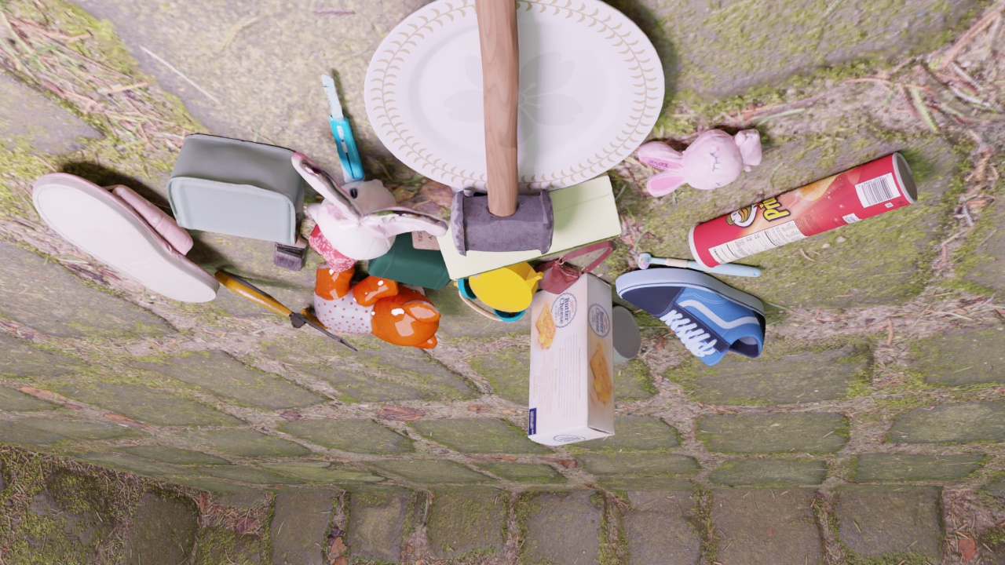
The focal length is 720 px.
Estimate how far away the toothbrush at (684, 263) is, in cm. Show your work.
Edges: (637, 260), (760, 269)
Physical size across the line of sight: about 15.3 cm
Size in pixels = sqrt((760 - 637)^2 + (269 - 260)^2) = 123 px
Distance from the camera = focal length * physical size / size in pixels = 720 * 15.3 / 123 = 89.6 cm
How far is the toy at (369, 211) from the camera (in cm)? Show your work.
Edges: (330, 266), (447, 225)
Physical size across the line of sight: about 12.7 cm
Size in pixels = sqrt((447 - 330)^2 + (266 - 225)^2) = 124 px
Distance from the camera = focal length * physical size / size in pixels = 720 * 12.7 / 124 = 73.7 cm
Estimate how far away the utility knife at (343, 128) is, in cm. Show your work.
Edges: (328, 75), (355, 181)
Physical size across the line of sight: about 10.2 cm
Size in pixels = sqrt((355 - 328)^2 + (181 - 75)^2) = 109 px
Distance from the camera = focal length * physical size / size in pixels = 720 * 10.2 / 109 = 67.4 cm
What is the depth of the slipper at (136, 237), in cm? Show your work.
Edges: (37, 178), (219, 287)
Physical size across the line of sight: about 25.1 cm
Size in pixels = sqrt((219 - 37)^2 + (287 - 178)^2) = 212 px
Distance from the camera = focal length * physical size / size in pixels = 720 * 25.1 / 212 = 85.2 cm
